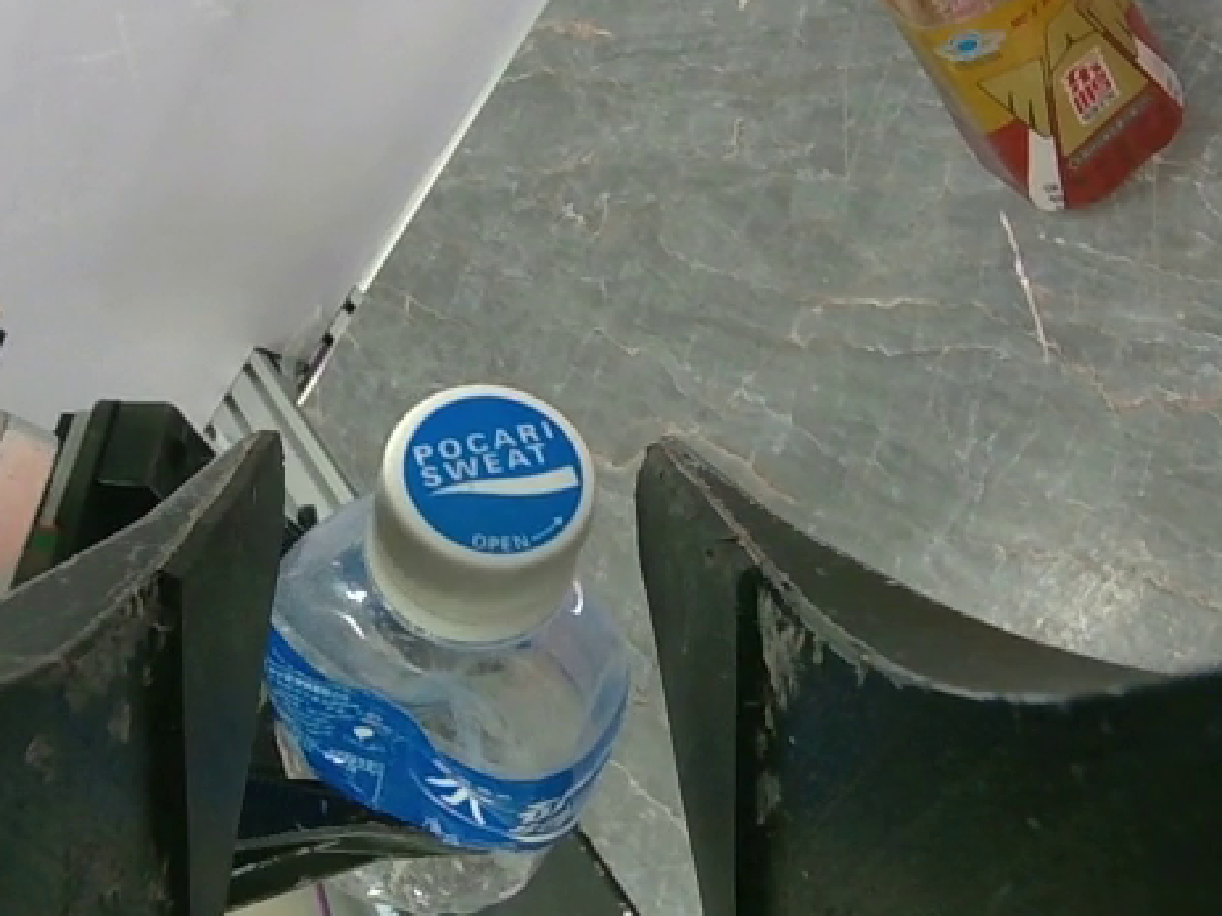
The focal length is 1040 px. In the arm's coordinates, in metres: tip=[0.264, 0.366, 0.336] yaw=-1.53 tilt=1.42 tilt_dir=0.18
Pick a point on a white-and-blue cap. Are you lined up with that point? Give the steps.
White-and-blue cap: pixel (486, 481)
Spot straight below the gripper: (458, 460)
Gap right in the picture ≈ 0.009 m
Gap up in the picture ≈ -0.006 m
Picture right, in the arm's axes = (cos(yaw), sin(yaw)) = (cos(-1.53), sin(-1.53)) = (0.041, -0.999)
Picture up, in the arm's axes = (-sin(yaw), cos(yaw)) = (0.999, 0.041)
Move = gap right × picture right + gap up × picture up = 0.009 × (0.041, -0.999) + (-0.006) × (0.999, 0.041) = (-0.006, -0.009) m
New position = tip + move = (0.264, 0.366) + (-0.006, -0.009) = (0.258, 0.357) m
Distance to move = √((-0.006)² + (-0.009)²) = 0.011 m
Lined up (within 0.02 m)? 0.011 < 0.02, so yes
